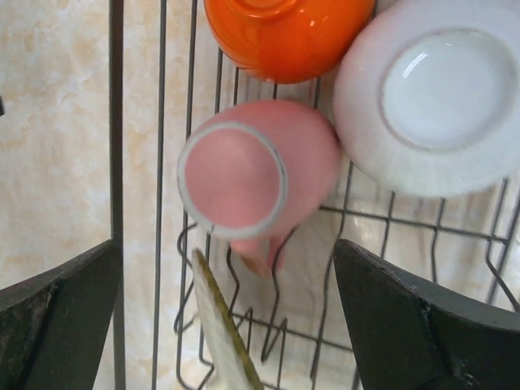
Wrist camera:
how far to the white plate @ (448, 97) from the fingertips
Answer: Roughly 12.0 cm.
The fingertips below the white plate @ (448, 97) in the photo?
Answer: Yes.
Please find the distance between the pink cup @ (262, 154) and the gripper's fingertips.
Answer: Roughly 4.3 cm.
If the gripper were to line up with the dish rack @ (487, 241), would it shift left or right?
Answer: Right.
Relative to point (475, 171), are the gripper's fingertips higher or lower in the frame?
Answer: Lower.
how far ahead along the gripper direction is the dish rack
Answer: Roughly 5.2 cm.
